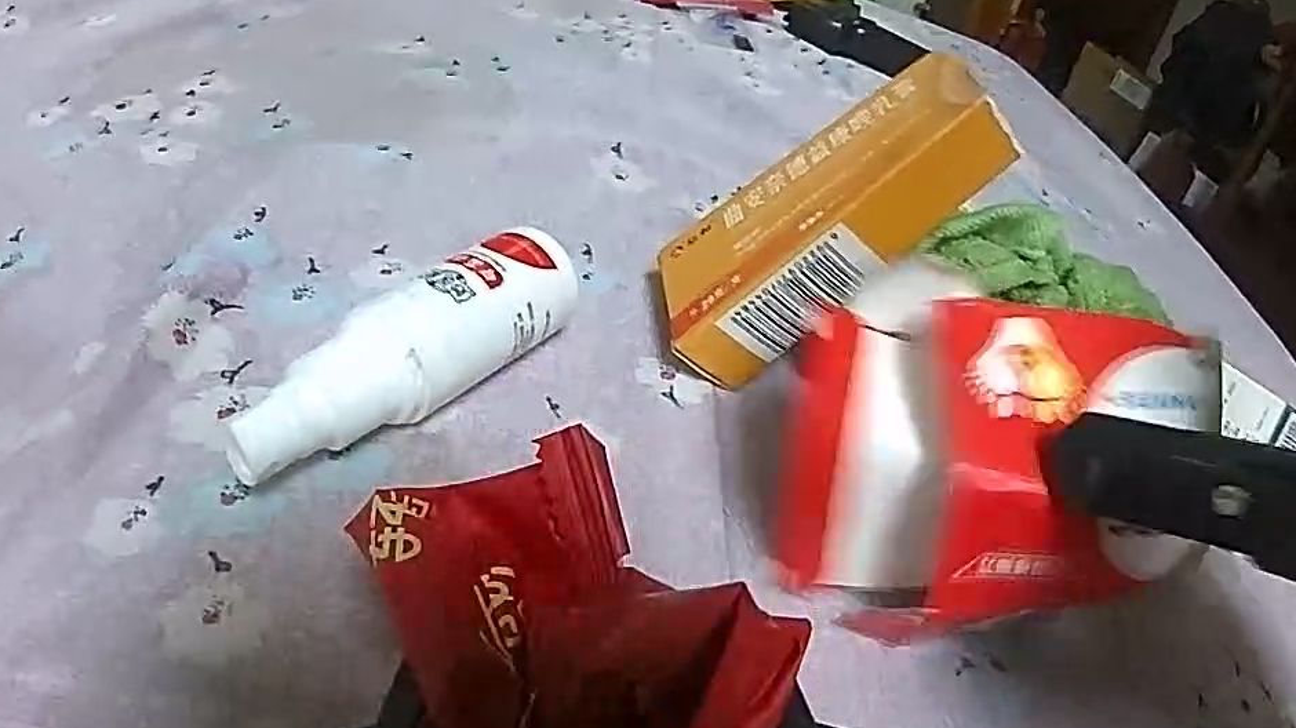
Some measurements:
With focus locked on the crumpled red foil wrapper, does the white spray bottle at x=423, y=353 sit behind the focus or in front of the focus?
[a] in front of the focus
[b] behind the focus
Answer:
[b] behind the focus
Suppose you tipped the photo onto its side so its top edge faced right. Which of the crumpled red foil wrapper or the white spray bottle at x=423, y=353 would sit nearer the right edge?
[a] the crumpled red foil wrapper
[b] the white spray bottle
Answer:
[b] the white spray bottle
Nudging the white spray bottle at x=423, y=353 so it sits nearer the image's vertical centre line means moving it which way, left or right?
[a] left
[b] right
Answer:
[b] right
